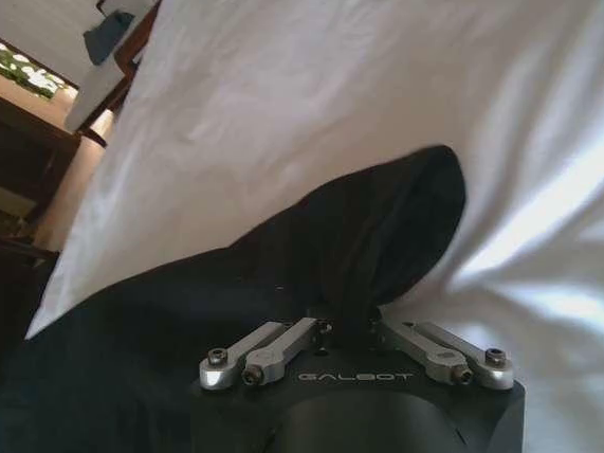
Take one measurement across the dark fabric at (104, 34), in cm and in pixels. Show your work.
Physical span ≈ 45.2 cm
Endpoints: (88, 53), (124, 13)
Span in pixels = √((124 − 88)² + (53 − 13)²) = 54 px
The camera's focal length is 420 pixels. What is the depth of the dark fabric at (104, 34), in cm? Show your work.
Distance = focal length × physical span / span in pixels = 420 × 45.2 / 54 = 351.6 cm
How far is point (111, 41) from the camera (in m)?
3.245
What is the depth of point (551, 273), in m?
0.177
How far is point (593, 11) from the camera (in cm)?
21.4
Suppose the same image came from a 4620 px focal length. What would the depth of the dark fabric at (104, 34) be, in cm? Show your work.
Distance = focal length × physical span / span in pixels = 4620 × 45.2 / 54 = 3867.1 cm
